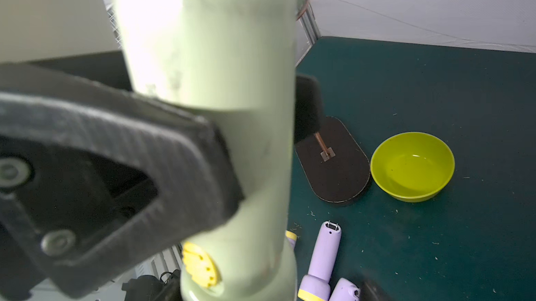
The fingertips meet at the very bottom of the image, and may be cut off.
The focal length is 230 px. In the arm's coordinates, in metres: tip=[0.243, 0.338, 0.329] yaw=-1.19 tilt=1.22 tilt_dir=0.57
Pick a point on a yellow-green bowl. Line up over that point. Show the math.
Yellow-green bowl: at (412, 168)
Going straight down, the gripper lands at: (270, 292)
Gap right in the picture ≈ 0.119 m
Gap up in the picture ≈ 0.229 m
Picture right, in the arm's axes = (cos(yaw), sin(yaw)) = (cos(-1.19), sin(-1.19)) = (0.372, -0.928)
Picture up, in the arm's axes = (-sin(yaw), cos(yaw)) = (0.928, 0.372)
Move = gap right × picture right + gap up × picture up = 0.119 × (0.372, -0.928) + 0.229 × (0.928, 0.372) = (0.257, -0.025) m
Target = tip + move = (0.243, 0.338) + (0.257, -0.025) = (0.500, 0.313) m
Length of the move = √(0.257² + (-0.025)²) = 0.258 m
Lined up before the move (within 0.02 m)? 0.258 ≥ 0.02, so no
